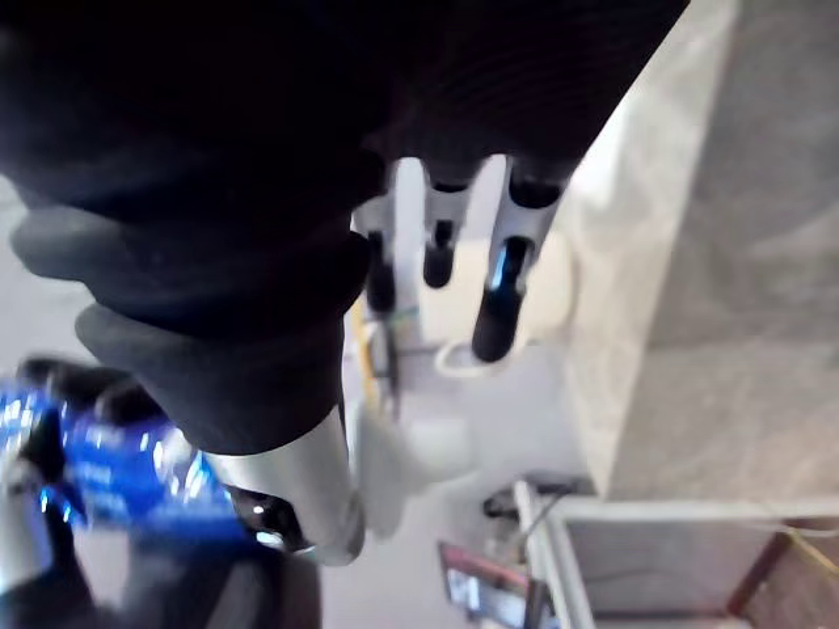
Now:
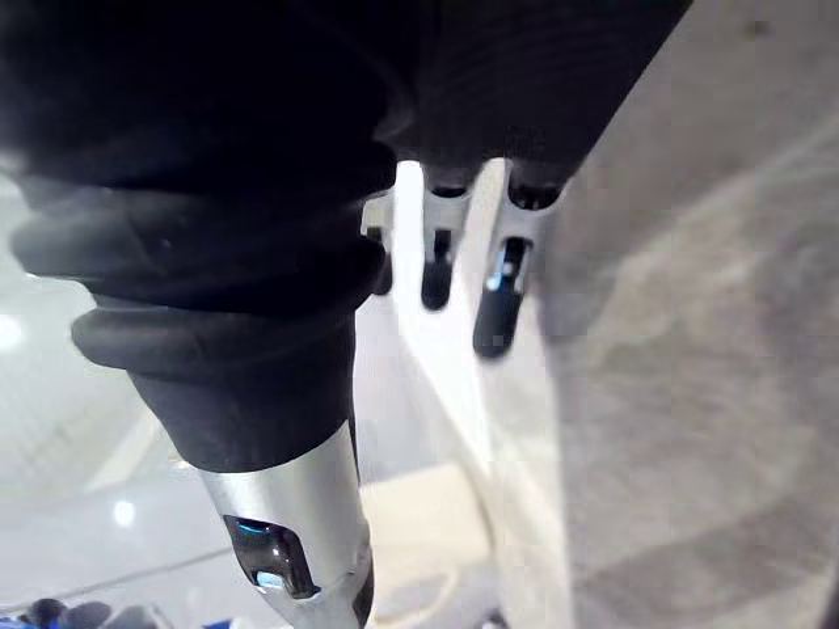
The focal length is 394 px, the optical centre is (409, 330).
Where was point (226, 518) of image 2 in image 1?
on the gripper
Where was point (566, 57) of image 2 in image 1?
on the gripper
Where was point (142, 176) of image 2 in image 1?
on the gripper
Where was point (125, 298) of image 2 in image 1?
on the gripper
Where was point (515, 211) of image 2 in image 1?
on the gripper
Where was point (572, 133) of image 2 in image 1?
on the gripper
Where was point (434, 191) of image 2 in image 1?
on the gripper
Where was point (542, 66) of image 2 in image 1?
on the gripper
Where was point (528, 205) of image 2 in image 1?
on the gripper
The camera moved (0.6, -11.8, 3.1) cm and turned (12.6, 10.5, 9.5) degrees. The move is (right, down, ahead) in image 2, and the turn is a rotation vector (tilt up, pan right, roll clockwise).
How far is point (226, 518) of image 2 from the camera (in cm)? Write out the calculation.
Match in image 1: it moves with the camera, so can't triangulate
Depth: about 8.9 cm
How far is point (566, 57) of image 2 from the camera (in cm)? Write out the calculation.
Match in image 1: it moves with the camera, so can't triangulate
Depth: about 6.2 cm
